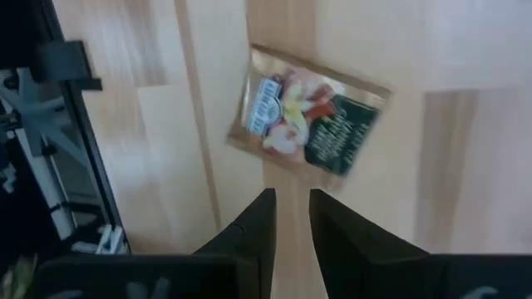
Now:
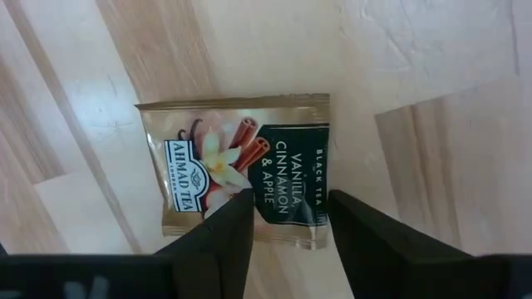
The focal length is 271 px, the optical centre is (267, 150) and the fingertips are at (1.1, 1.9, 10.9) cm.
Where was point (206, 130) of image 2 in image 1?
[295, 81]
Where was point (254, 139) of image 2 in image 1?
[327, 101]
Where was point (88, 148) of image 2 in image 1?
[193, 65]
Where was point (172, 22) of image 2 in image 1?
out of view
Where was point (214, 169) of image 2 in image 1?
[288, 110]
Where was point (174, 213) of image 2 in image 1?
[243, 130]
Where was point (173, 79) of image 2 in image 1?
[282, 31]
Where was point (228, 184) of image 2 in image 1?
[292, 125]
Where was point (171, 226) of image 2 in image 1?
[234, 138]
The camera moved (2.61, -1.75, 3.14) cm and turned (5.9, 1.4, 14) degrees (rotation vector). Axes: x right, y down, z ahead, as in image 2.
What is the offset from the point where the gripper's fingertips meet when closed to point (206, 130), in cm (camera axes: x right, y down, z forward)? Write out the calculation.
In image 1: (295, 81)
Lens distortion: small
Without the rotation = (295, 81) rotated by (-5.9, -1.4, -14) degrees = (274, 106)
Shift in x = 274 - 206 = 68 px
Pixels from centre = 274 - 267 = 7 px
Depth = (focal length × move right - pixels from centre × move ahead) / shift = (271 × 2.61 - 7 × 3.14) / 68 = (707.31 - 21.98) / 68 = 685.33 / 68 = 10.1 cm
Right of the camera = (x - centre x) × depth / focal length = (206 - 267) × 10.1 / 271 = -2.3 cm
Down from the camera = (y - centre y) × depth / focal length = (130 - 150) × 10.1 / 271 = -0.7 cm
From the fingertips = (right, down, depth) - fingertips = (-2.3, -0.7, 10.1) - (1.1, 1.9, 10.9) = (-3.4, -2.6, -0.8) cm
Between the fingers? no
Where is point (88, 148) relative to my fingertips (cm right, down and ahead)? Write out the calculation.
In image 1: (193, 65)
Lens distortion: small
Without the rotation = (193, 65) rotated by (-5.9, -1.4, -14) degrees = (173, 115)
Shift in x = 173 - 88 = 85 px
Pixels from centre = 173 - 267 = -94 px
Depth = (focal length × move right - pixels from centre × move ahead) / shift = (271 × 2.61 - (-94) × 3.14) / 85 = (707.31 - (-295.16)) / 85 = 1002.47 / 85 = 11.8 cm
Right of the camera = (x - centre x) × depth / focal length = (88 - 267) × 11.8 / 271 = -7.8 cm
Down from the camera = (y - centre y) × depth / focal length = (148 - 150) × 11.8 / 271 = -0.1 cm
From the fingertips = (right, down, depth) - fingertips = (-7.8, -0.1, 11.8) - (1.1, 1.9, 10.9) = (-8.9, -2.0, 0.9) cm
Between the fingers? no
